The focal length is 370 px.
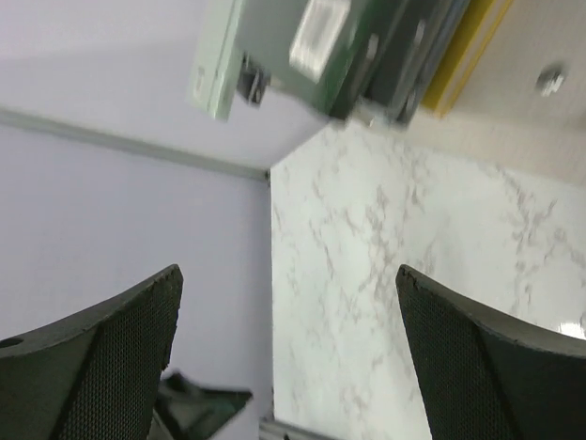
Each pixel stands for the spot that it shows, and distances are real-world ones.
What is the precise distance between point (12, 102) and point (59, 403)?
0.992 meters

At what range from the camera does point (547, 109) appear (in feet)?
0.528

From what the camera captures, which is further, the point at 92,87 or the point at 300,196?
the point at 300,196

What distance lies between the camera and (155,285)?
12.1cm

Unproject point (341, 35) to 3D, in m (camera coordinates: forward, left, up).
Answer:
(0.145, -0.019, 0.073)

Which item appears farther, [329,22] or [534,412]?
[329,22]

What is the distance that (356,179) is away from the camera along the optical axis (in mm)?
793

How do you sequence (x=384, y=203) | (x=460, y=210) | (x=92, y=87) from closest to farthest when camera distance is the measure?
1. (x=460, y=210)
2. (x=384, y=203)
3. (x=92, y=87)

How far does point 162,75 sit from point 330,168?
1.370 feet

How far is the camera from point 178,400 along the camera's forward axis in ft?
1.351

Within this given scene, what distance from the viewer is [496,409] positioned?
2.98 inches

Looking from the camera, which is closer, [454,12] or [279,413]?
[454,12]

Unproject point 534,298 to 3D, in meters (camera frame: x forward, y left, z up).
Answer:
(0.467, -0.311, -0.101)

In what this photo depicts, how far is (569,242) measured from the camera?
17.44 inches

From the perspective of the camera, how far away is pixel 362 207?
2.506ft

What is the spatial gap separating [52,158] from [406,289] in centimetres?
98.5

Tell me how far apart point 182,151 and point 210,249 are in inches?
11.49

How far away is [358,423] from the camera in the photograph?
69.1cm

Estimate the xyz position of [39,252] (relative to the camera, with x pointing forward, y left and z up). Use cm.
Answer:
(81.3, 56.9, -7.3)

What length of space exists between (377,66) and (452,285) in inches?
19.59

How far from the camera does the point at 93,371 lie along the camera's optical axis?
0.083 meters

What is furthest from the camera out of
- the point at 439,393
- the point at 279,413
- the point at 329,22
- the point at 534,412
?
the point at 279,413

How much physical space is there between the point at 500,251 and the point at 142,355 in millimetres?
526
